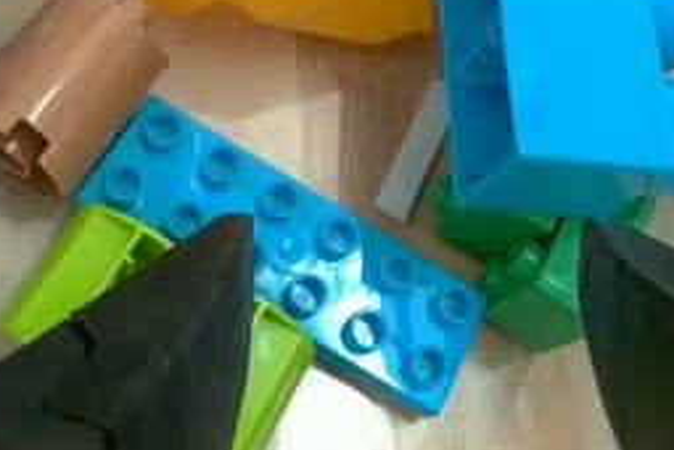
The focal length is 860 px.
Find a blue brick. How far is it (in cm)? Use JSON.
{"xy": [387, 313], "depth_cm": 20.2}
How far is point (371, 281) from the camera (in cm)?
20.4
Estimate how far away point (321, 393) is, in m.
0.20
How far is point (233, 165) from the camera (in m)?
0.21
